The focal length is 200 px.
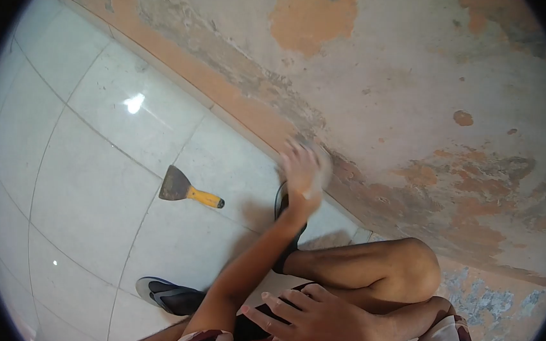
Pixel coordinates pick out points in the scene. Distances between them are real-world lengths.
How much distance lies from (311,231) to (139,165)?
1.993 ft

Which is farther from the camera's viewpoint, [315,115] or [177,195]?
[177,195]

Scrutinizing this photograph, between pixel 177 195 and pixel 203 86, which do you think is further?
pixel 177 195

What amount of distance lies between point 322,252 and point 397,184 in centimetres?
28.1

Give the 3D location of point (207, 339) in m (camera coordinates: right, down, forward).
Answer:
(-0.103, 0.258, 0.208)

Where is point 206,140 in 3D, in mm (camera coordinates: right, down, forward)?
(-180, -80, 508)

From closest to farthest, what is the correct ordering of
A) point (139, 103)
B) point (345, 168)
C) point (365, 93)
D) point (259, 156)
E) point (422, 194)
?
point (365, 93)
point (422, 194)
point (345, 168)
point (139, 103)
point (259, 156)

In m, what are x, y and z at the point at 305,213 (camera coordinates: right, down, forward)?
(0.071, 0.094, 0.422)

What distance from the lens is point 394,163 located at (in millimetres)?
245

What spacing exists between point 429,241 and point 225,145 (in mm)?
639

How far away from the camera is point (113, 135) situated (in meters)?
0.383

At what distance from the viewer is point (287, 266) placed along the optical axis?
530 mm

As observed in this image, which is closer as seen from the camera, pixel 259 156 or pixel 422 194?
pixel 422 194

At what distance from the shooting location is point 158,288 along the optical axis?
1.413 feet

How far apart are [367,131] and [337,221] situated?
2.006 ft

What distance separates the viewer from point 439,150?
0.523 ft

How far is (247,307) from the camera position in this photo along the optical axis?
0.220 m

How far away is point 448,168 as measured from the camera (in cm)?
16.7

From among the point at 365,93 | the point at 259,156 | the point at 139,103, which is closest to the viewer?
the point at 365,93

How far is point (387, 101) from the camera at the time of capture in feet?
0.522

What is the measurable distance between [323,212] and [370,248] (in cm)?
35.8

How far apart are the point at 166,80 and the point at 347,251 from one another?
624 millimetres

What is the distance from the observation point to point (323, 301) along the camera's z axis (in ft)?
0.669
